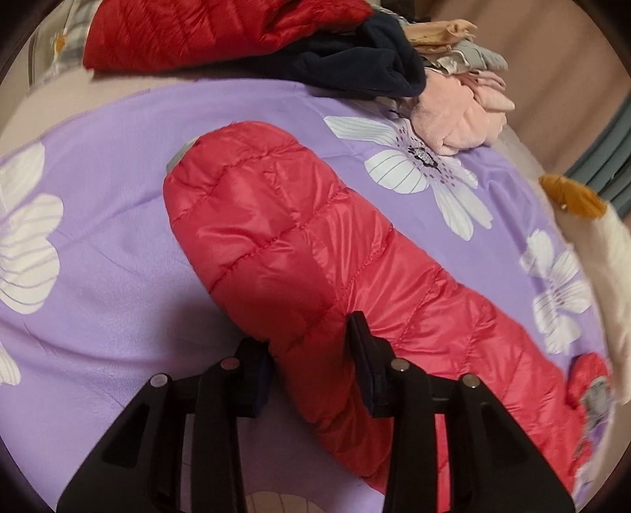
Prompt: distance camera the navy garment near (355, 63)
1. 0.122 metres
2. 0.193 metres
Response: 2. 0.193 metres

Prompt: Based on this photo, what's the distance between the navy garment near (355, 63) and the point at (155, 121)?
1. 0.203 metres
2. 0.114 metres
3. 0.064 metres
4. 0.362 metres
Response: 1. 0.203 metres

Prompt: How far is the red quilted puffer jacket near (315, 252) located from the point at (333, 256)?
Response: 0.009 metres

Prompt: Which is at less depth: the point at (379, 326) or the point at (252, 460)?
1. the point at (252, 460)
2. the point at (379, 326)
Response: 1. the point at (252, 460)

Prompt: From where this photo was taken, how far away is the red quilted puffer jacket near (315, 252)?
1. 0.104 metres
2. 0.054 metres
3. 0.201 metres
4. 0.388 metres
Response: 1. 0.104 metres

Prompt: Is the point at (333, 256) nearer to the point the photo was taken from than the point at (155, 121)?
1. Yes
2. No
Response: 1. Yes

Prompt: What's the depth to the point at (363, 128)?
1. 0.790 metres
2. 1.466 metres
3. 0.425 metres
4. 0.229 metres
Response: 4. 0.229 metres

